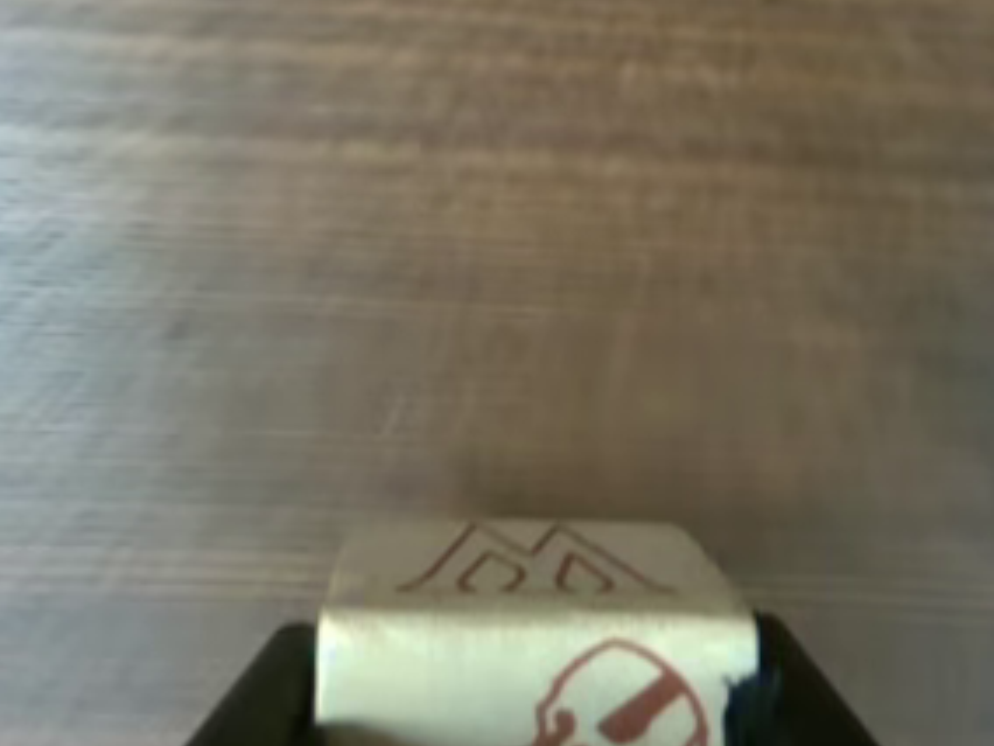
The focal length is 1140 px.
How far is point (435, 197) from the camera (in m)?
0.127
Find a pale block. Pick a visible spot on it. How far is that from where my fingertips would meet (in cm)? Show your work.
Where the fingertips would meet: at (526, 685), depth ≈ 9.5 cm
Pale block: at (537, 642), depth ≈ 7.9 cm
Ahead = object depth - fingertip depth = 7.9 - 9.5 = -1.6 cm
Right of the fingertips ≈ 0.1 cm
Down from the fingertips ≈ -0.9 cm
Total distance = √(ahead² + right² + down²) = √((-1.6)² + 0.1² + (-0.9)²) = 1.8 cm
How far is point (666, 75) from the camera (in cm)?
12.8
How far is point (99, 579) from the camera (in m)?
0.127
